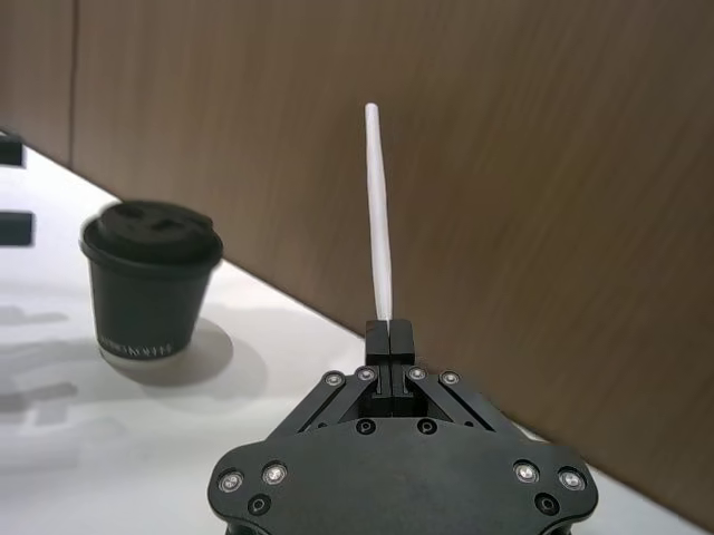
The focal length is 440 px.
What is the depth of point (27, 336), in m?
0.317
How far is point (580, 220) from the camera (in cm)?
32.9
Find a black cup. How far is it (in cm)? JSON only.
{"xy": [152, 253], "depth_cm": 27.5}
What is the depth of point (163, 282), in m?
0.281
